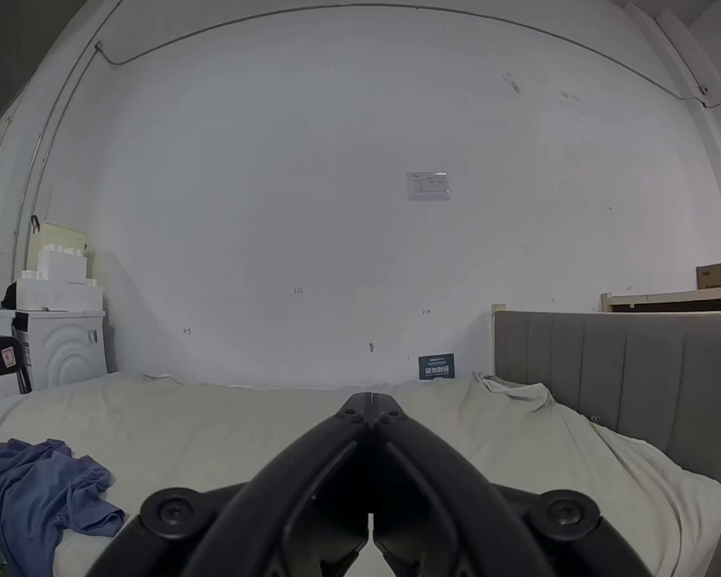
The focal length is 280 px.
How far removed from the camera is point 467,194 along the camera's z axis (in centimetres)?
137.0

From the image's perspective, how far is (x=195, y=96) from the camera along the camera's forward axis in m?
1.40

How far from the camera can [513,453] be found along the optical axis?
51.3 centimetres

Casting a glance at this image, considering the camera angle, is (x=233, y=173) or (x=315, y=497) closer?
(x=315, y=497)

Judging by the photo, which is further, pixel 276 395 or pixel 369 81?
pixel 369 81

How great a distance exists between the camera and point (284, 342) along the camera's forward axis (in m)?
1.32

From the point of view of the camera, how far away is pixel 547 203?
53.87 inches

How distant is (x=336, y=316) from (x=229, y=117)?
4.378 ft

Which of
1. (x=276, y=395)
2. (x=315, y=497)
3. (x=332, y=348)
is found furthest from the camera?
(x=332, y=348)

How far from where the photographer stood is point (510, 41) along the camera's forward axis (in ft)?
4.75

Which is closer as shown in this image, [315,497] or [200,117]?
[315,497]

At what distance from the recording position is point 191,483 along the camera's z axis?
44.1cm

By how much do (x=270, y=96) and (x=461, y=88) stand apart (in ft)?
3.93

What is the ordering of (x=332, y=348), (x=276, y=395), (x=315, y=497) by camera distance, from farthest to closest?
(x=332, y=348), (x=276, y=395), (x=315, y=497)

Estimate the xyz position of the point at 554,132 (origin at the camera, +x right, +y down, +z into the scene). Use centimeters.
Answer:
(128.7, -102.9, 139.7)

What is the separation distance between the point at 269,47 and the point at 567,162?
216.9cm

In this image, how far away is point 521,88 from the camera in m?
1.42

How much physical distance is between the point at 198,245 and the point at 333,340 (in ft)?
2.88

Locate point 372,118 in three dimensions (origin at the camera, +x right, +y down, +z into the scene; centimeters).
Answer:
(5.8, -94.6, 139.3)

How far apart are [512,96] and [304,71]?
4.520ft

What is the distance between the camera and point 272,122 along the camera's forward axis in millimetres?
1385

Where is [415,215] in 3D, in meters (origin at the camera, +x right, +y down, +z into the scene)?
(0.272, -0.363, 1.363)

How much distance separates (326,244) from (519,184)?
1133 millimetres
